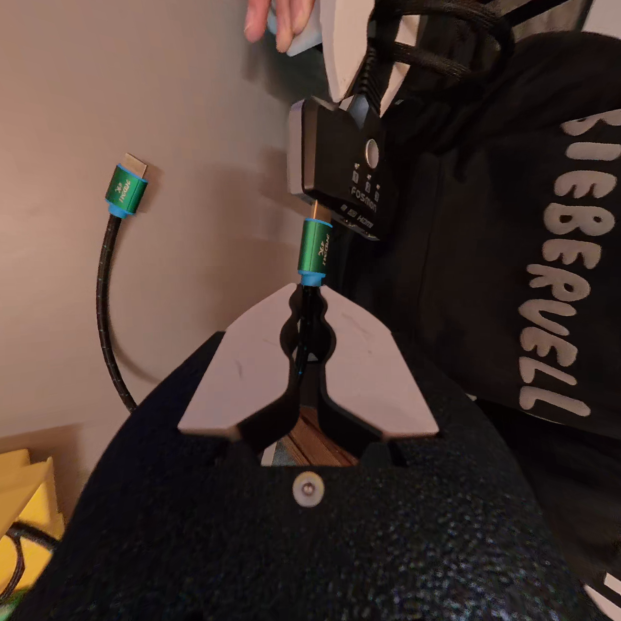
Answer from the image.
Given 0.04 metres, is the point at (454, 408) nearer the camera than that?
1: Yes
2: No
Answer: 2
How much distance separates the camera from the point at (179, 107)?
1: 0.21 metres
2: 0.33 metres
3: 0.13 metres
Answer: 1
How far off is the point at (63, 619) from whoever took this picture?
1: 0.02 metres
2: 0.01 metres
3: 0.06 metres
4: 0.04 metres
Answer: 4
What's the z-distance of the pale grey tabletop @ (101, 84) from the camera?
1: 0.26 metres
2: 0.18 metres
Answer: 2
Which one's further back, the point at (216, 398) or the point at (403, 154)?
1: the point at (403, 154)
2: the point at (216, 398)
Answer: 1
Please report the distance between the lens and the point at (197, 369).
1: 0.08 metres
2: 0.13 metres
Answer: 1
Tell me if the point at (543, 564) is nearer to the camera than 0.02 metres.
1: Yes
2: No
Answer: 2
